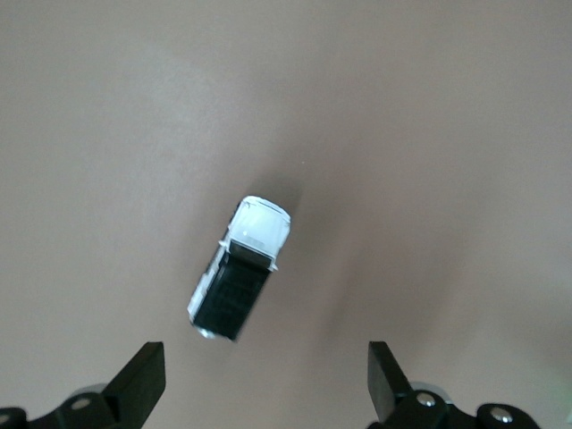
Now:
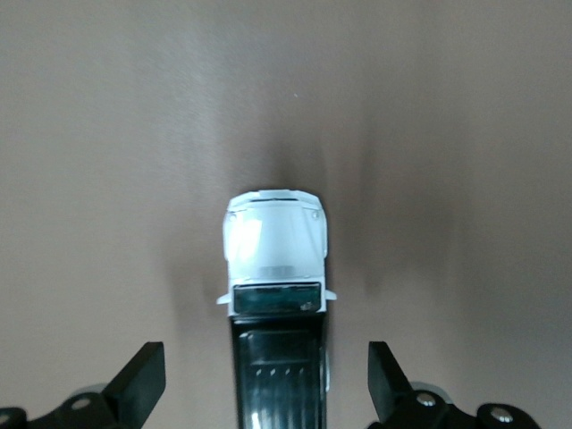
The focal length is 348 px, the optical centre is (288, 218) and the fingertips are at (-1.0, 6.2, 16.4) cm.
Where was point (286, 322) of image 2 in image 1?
[251, 265]
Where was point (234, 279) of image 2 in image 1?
[232, 235]
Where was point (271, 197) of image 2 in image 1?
[269, 205]
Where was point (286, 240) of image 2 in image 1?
[267, 229]
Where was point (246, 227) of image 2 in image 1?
[251, 213]
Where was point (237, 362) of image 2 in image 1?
[215, 277]
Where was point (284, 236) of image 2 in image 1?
[267, 227]
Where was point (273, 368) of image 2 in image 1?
[232, 288]
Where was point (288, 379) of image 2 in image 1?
[237, 296]
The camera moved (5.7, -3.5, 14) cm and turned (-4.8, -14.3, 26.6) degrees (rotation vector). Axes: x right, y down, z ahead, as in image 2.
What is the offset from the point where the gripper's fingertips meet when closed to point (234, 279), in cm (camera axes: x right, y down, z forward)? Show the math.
In image 1: (232, 235)
Lens distortion: small
With the camera's turn undone = (232, 235) rotated by (4.8, 14.3, -26.6) degrees = (323, 210)
Shift in x = 323 - 234 = 89 px
Pixels from centre = 323 - 288 = 35 px
Depth = (focal length * move right - pixels from centre * move ahead) / shift = (348 * 5.7 - 35 * 14) / 89 = (1983.6 - 490) / 89 = 1493.6 / 89 = 16.8 cm
Right of the camera = (x - centre x) * depth / focal length = (234 - 288) * 16.8 / 348 = -2.6 cm
Down from the camera = (y - centre y) * depth / focal length = (279 - 218) * 16.8 / 348 = 2.9 cm
From the fingertips = (right, down, depth) - fingertips = (-2.6, 2.9, 16.8) - (-1.0, 6.2, 16.4) = (-1.6, -3.3, 0.4) cm
Between the fingers? no
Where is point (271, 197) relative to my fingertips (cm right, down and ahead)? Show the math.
In image 1: (269, 205)
Lens distortion: small
With the camera's turn undone = (269, 205) rotated by (4.8, 14.3, -26.6) degrees = (343, 166)
Shift in x = 343 - 271 = 72 px
Pixels from centre = 343 - 288 = 55 px
Depth = (focal length * move right - pixels from centre * move ahead) / shift = (348 * 5.7 - 55 * 14) / 72 = (1983.6 - 770) / 72 = 1213.6 / 72 = 16.9 cm
Right of the camera = (x - centre x) * depth / focal length = (271 - 288) * 16.9 / 348 = -0.8 cm
Down from the camera = (y - centre y) * depth / focal length = (197 - 218) * 16.9 / 348 = -1.0 cm
From the fingertips = (right, down, depth) - fingertips = (-0.8, -1.0, 16.9) - (-1.0, 6.2, 16.4) = (0.2, -7.2, 0.5) cm
Between the fingers? no
